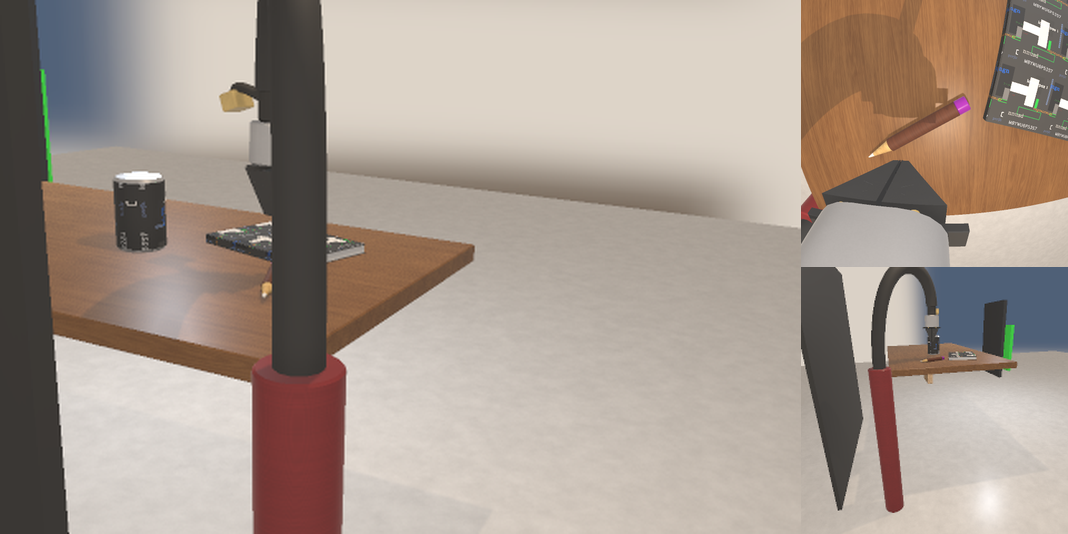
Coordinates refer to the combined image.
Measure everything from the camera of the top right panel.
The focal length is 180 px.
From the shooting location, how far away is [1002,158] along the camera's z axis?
0.807 ft

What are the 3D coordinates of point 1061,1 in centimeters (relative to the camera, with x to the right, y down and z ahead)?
(16.7, -17.1, 15.6)

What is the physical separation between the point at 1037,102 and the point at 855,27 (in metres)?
0.249

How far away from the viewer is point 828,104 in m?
0.225

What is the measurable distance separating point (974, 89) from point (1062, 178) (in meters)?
0.222

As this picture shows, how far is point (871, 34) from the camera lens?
19.4 centimetres

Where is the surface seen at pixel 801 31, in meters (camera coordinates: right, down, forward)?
(-0.192, -0.147, 0.188)

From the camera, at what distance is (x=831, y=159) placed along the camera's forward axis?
25.4cm

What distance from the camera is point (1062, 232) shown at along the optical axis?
125.6 centimetres

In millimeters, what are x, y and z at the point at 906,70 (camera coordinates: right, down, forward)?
(-33, -76, 210)

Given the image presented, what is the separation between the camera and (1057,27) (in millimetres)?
169

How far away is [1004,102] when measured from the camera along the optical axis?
20.5cm

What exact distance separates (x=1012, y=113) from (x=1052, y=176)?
0.485ft

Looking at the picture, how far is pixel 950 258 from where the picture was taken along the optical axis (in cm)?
133.2

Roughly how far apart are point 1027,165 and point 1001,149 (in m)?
0.056

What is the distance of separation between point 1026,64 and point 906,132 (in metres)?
0.167

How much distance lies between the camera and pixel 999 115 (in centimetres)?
21.1
